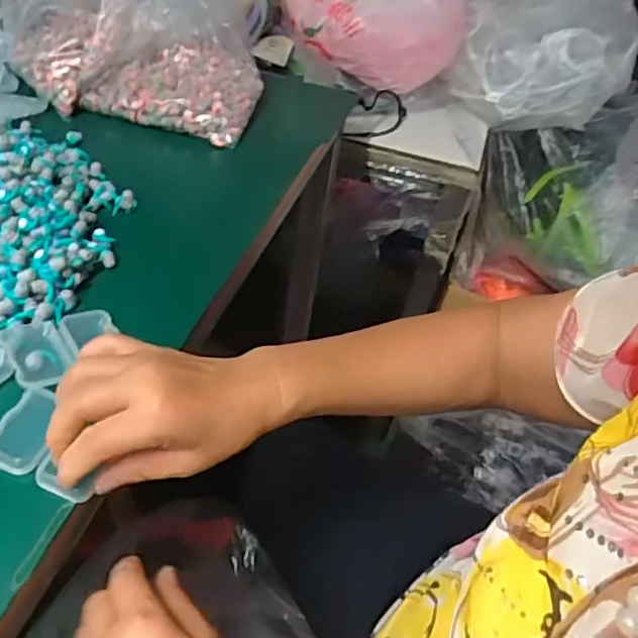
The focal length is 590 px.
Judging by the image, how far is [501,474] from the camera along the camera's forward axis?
86.4 centimetres

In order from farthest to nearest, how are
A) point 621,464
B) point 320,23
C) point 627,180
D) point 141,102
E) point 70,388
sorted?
point 627,180 > point 320,23 > point 141,102 > point 70,388 > point 621,464

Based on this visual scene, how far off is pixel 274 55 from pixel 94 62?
32.3 cm

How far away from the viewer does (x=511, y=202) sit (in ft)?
2.97

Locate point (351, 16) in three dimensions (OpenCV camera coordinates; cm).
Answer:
(3.9, -38.2, 75.5)

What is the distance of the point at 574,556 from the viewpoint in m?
0.27

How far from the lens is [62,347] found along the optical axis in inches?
15.73

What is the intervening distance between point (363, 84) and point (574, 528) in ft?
2.29

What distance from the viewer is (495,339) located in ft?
1.39

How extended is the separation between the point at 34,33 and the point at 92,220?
34.0cm

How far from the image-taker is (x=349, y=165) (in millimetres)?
865

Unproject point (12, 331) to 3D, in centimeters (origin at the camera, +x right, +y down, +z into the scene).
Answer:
(-21.6, 0.9, 40.3)

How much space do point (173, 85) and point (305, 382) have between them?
0.45 metres

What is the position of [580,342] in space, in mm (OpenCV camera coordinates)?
(140, 13, 329)

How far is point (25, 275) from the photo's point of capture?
42.0 cm

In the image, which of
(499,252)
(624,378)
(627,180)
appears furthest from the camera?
(499,252)

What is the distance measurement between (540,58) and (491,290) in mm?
342

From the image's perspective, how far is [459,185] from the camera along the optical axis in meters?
0.83

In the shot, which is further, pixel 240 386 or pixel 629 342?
pixel 240 386

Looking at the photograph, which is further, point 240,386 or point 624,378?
point 240,386

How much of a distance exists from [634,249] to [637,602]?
755 millimetres

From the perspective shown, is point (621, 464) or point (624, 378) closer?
point (621, 464)

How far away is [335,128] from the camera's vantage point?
0.78 meters
